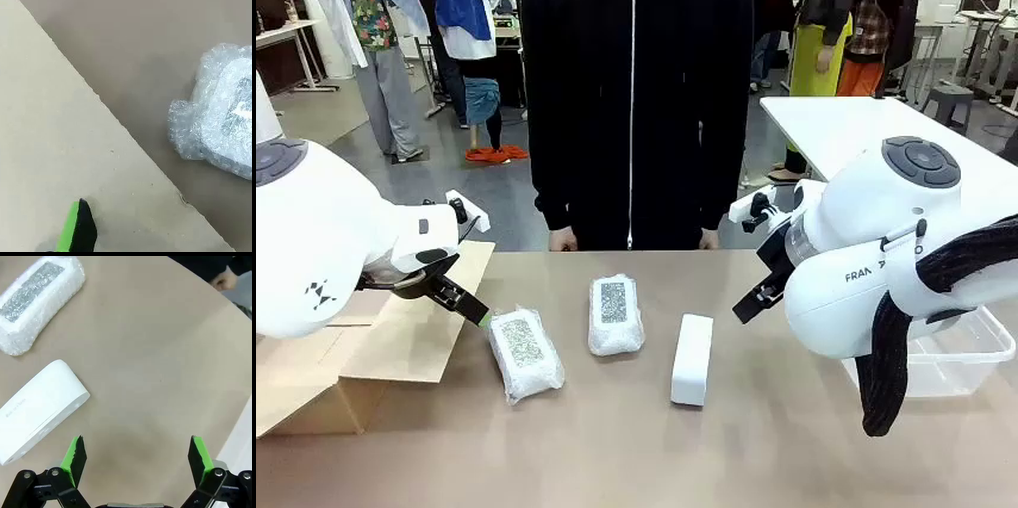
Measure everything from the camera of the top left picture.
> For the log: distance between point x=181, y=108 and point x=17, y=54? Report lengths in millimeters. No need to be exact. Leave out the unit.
127
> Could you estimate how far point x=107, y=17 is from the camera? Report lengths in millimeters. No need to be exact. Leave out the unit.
290
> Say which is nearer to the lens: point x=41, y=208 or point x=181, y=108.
point x=41, y=208
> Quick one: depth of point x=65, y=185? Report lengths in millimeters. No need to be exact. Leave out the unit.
144
